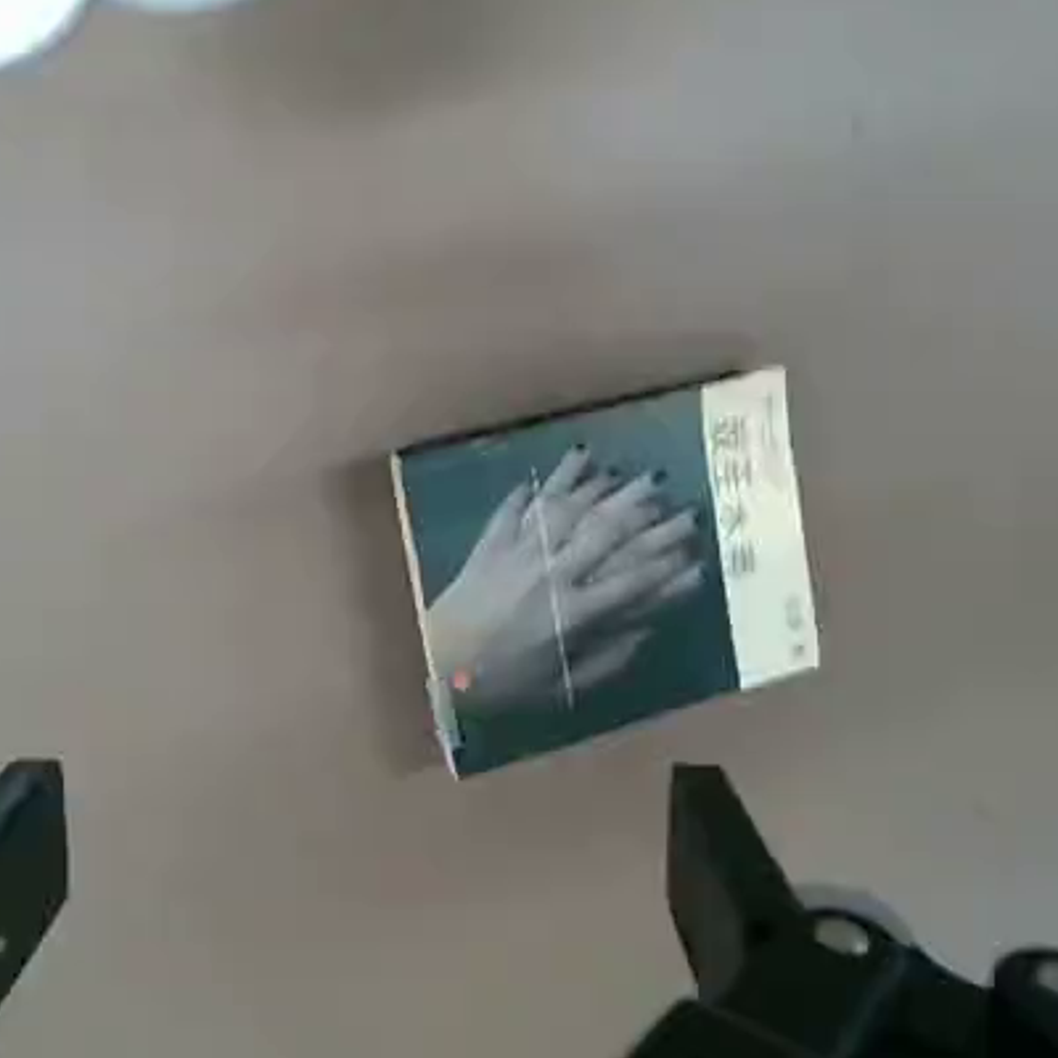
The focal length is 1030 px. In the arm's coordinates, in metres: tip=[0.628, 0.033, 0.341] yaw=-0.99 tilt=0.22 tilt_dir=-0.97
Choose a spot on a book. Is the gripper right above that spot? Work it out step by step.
Book: at (604, 572)
Where the gripper would land: (268, 470)
Offset right in the image ≈ 0.162 m
Offset up in the image ≈ -0.054 m
Image right, in the arm's axes = (cos(yaw), sin(yaw)) = (cos(-0.99), sin(-0.99)) = (0.549, -0.836)
Image up, in the arm's axes = (-sin(yaw), cos(yaw)) = (0.836, 0.549)
Move = offset right × image right + offset up × image up = 0.162 × (0.549, -0.836) + (-0.054) × (0.836, 0.549) = (0.044, -0.165) m
Goal = tip + move = (0.628, 0.033) + (0.044, -0.165) = (0.672, -0.132) m
Length of the move = √(0.044² + (-0.165)²) = 0.171 m
Lined up (within 0.02 m)? 0.171 ≥ 0.02, so no
